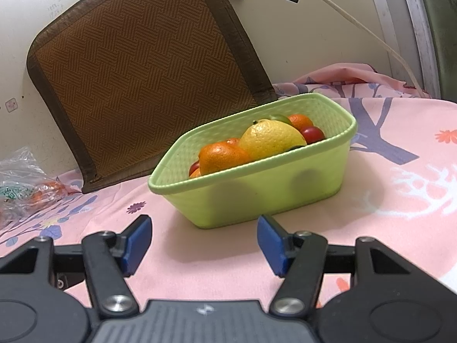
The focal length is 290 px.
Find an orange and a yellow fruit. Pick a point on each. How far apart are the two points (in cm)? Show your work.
Orange: pixel (219, 156), depth ≈ 22.0 cm
Yellow fruit: pixel (267, 139), depth ≈ 23.0 cm
Gap in the image plane ≈ 4.1 cm
Depth gap = 23.0 - 22.0 = 1.0 cm
Distance = sqrt(gap in the image plane^2 + depth gap^2) = sqrt(4.1^2 + 1.0^2) = 4.2 cm
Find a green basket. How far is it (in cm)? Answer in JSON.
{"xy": [282, 182], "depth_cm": 20.1}
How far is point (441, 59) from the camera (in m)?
0.36
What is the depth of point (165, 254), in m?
0.23
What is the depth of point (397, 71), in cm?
45.0
